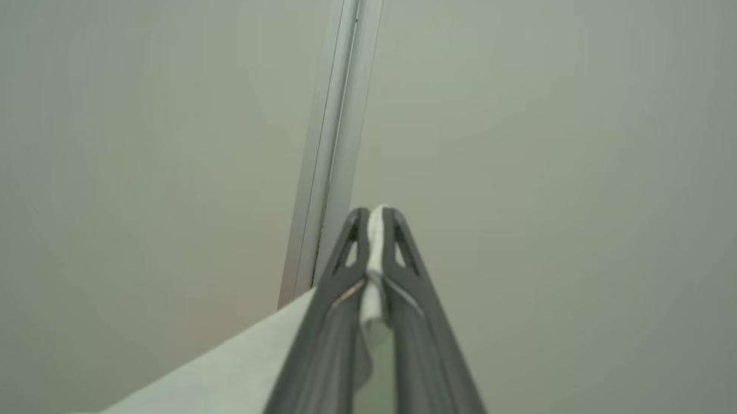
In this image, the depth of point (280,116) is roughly 0.480 m.
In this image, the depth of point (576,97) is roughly 0.430 m.
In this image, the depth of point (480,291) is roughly 0.428 m.
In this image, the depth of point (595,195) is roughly 0.418 m.
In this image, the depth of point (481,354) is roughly 0.422 m.
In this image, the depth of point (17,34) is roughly 0.546 m.
